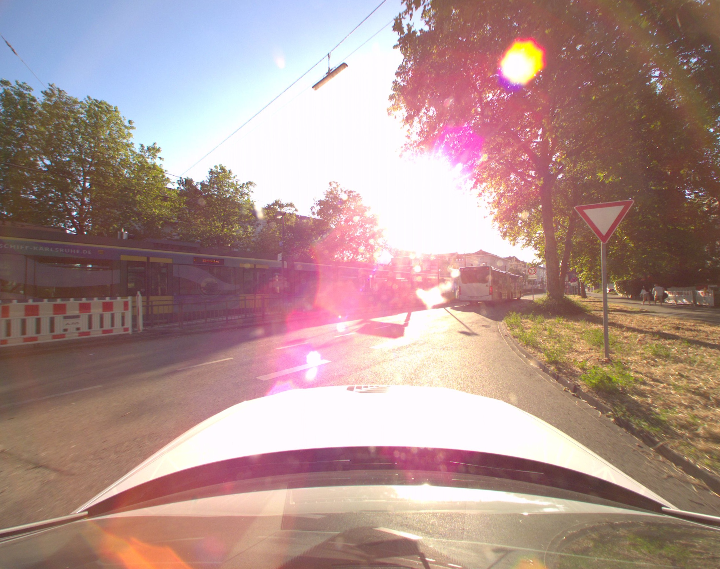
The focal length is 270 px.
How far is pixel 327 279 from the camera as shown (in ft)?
56.0

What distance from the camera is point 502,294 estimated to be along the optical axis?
74.9 ft

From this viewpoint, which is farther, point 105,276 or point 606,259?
point 606,259

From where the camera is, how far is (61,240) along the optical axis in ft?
27.8

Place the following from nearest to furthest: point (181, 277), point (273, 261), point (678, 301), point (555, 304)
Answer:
1. point (181, 277)
2. point (555, 304)
3. point (273, 261)
4. point (678, 301)

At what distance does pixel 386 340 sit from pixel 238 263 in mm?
8693

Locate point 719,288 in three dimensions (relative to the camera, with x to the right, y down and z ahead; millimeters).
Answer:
(22956, 363, 17461)

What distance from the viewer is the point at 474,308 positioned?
61.7 feet

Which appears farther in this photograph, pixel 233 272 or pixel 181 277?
pixel 233 272

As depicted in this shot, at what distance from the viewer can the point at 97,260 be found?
896 centimetres

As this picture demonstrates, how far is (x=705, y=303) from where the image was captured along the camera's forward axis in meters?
18.0

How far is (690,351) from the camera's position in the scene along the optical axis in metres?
5.49

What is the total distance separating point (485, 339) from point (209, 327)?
28.8 ft

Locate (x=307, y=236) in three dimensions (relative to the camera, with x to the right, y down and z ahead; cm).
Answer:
(-756, -599, 3509)

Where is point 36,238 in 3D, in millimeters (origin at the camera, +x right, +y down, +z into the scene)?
(-9849, -1310, 8072)

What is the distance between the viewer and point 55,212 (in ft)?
69.9

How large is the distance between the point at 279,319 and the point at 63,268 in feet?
22.0

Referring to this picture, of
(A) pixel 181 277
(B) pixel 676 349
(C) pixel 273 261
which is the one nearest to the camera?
(B) pixel 676 349

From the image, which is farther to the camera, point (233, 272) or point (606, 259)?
point (606, 259)

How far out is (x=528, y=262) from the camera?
22826 mm

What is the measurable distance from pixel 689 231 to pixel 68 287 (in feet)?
137

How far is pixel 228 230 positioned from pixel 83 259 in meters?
21.9

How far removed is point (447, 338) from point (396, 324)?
9.93ft
